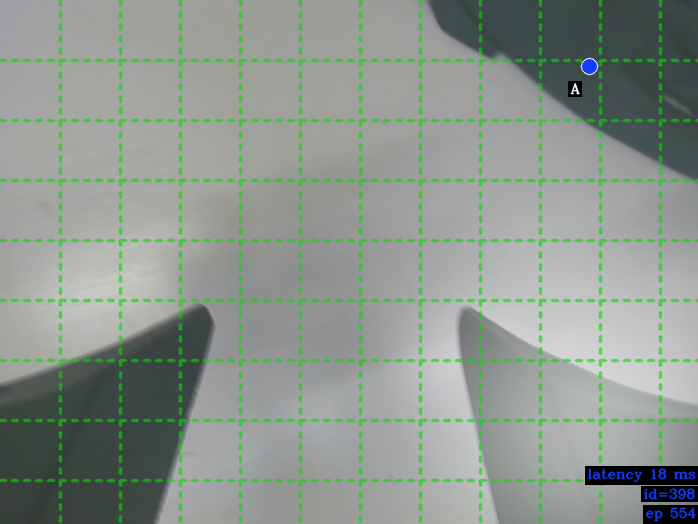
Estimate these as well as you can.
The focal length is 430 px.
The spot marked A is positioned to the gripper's right.
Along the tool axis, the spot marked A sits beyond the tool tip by 25 centimetres.
